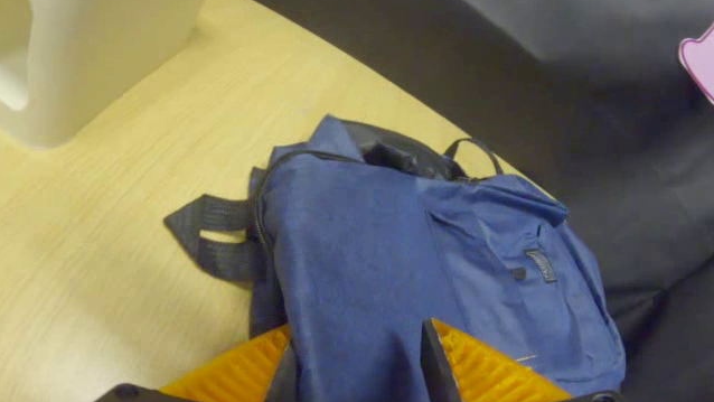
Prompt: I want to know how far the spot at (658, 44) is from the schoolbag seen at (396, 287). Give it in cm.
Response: 57.1

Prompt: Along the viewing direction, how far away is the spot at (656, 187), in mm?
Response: 520

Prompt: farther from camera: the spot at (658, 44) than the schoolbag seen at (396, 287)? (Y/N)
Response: Y

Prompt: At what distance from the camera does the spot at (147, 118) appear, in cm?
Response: 26.7

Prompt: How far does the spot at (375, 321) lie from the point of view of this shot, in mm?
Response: 174

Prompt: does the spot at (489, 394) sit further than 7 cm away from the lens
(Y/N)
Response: Y

